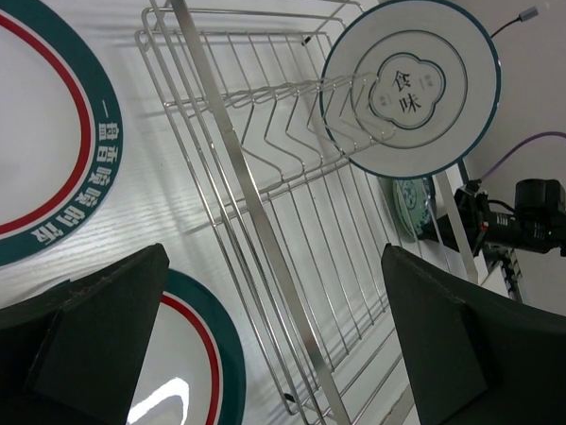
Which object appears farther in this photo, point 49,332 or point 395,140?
point 395,140

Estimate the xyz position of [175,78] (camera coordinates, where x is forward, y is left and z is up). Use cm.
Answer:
(34.4, 10.0, 12.5)

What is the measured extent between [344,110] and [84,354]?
422 millimetres

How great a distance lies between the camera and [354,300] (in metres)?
0.468

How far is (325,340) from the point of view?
16.52 inches

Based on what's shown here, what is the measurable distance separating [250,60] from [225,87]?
0.195 feet

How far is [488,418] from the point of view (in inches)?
3.00

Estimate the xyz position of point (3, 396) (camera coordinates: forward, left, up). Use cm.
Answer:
(6.7, 5.0, -3.3)

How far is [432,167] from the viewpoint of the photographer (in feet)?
1.381

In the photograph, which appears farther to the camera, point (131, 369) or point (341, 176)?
point (341, 176)

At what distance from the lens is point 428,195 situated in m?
0.648

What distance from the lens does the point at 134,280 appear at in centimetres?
12.2

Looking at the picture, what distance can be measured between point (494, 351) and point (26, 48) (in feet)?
1.056

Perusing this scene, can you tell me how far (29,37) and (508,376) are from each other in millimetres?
329

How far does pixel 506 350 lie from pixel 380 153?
0.405m

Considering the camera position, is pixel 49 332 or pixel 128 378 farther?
pixel 128 378

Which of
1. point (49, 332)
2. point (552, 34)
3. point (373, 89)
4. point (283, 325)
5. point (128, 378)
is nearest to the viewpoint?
point (49, 332)

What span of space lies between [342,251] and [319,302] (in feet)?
0.254

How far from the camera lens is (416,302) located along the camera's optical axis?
115mm

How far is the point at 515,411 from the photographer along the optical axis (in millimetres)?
68

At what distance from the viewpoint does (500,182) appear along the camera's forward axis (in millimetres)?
941

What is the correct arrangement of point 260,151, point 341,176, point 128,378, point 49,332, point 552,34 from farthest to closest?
point 552,34, point 341,176, point 260,151, point 128,378, point 49,332

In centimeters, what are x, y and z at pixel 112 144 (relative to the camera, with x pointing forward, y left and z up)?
(27.6, 12.7, 5.0)
